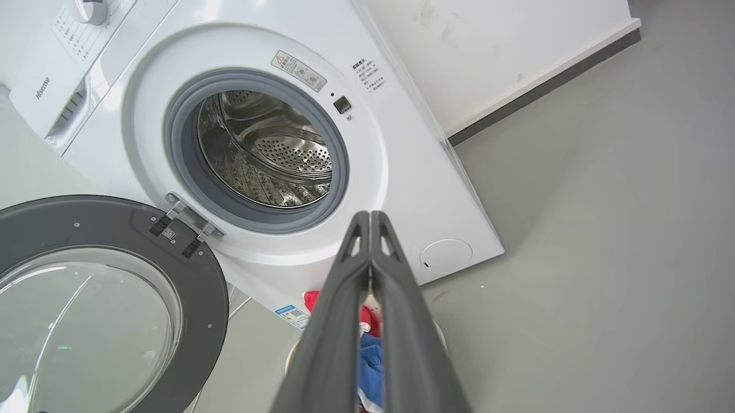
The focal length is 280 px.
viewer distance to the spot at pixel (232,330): 117.4 centimetres
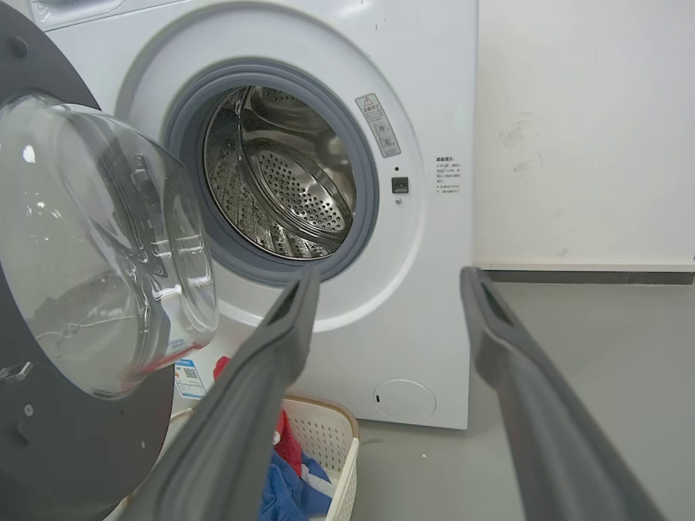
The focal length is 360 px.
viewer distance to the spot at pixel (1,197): 23.9 centimetres
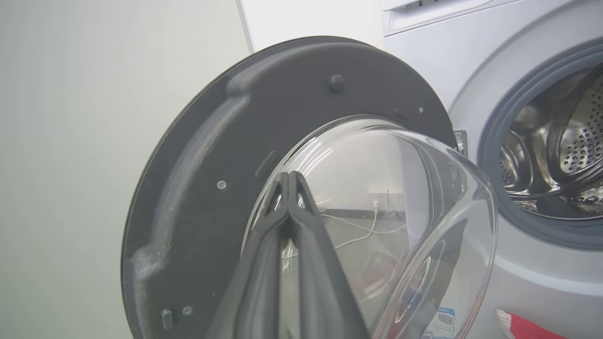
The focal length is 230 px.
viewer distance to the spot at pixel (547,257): 39.5 centimetres
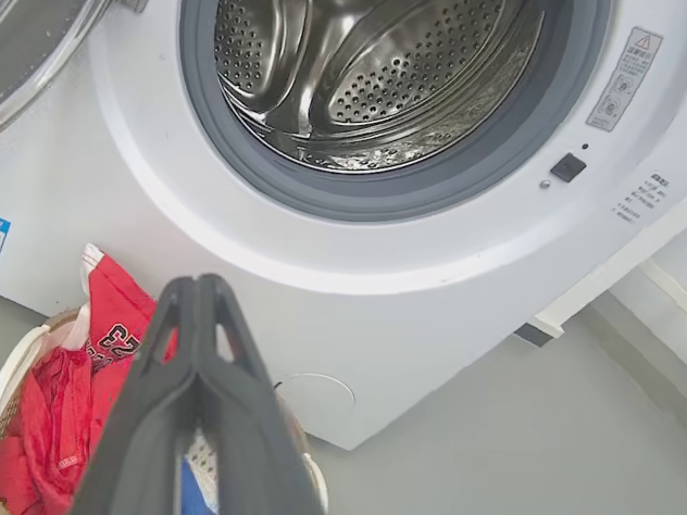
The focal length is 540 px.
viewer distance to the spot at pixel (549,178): 54.5 centimetres
